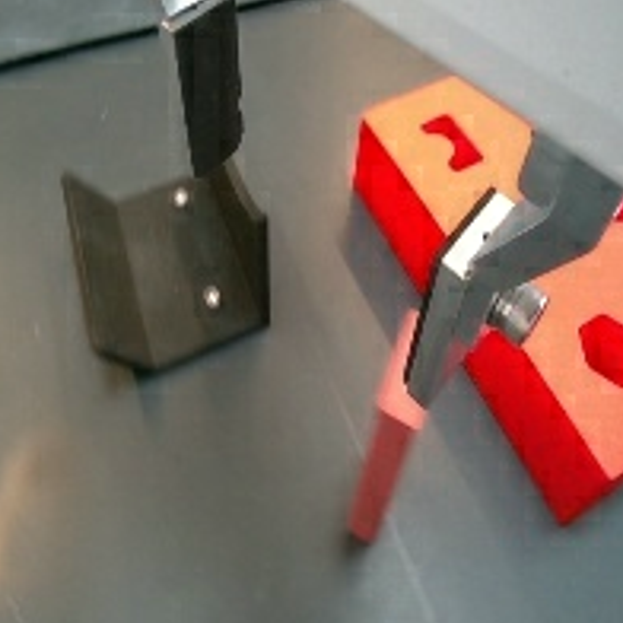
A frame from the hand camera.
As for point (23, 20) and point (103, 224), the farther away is point (23, 20).
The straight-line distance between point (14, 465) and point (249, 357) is 0.144 metres.
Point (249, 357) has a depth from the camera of 0.314 metres.
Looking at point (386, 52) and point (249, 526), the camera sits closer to point (249, 526).
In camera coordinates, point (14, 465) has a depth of 0.270 metres.
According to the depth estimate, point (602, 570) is 0.264 metres from the camera.
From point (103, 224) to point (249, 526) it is 0.186 metres.
